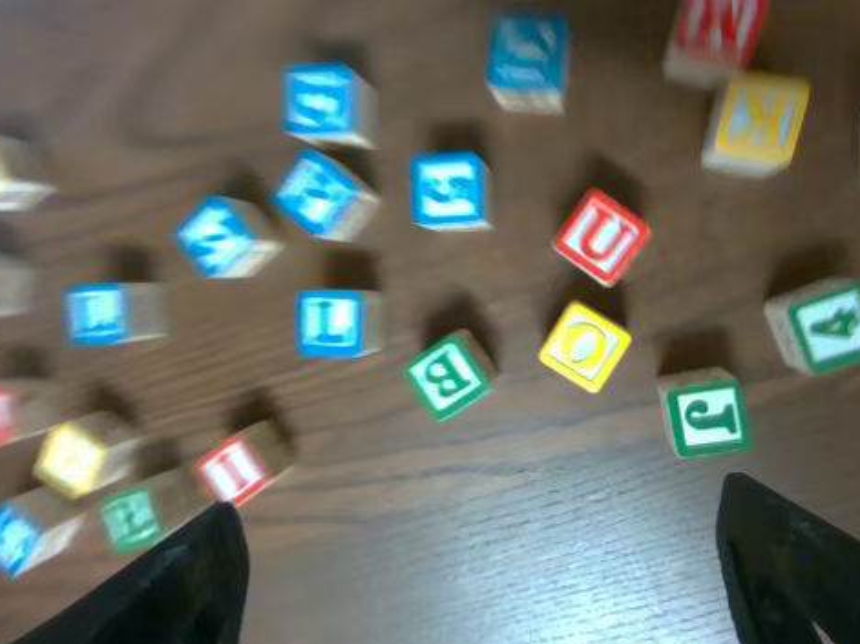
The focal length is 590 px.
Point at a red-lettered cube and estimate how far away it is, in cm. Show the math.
Location: (601, 239)
Edge pixels: (572, 216), (633, 260)
Apparent size = sqrt((633 - 572)^2 + (260 - 216)^2) = 75 px
True size: about 3.2 cm
Depth = focal length * true size / apparent size = 590 * 3.2 / 75 = 25.2 cm
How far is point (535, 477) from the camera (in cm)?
29.5
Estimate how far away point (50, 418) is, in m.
0.344
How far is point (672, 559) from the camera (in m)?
0.285
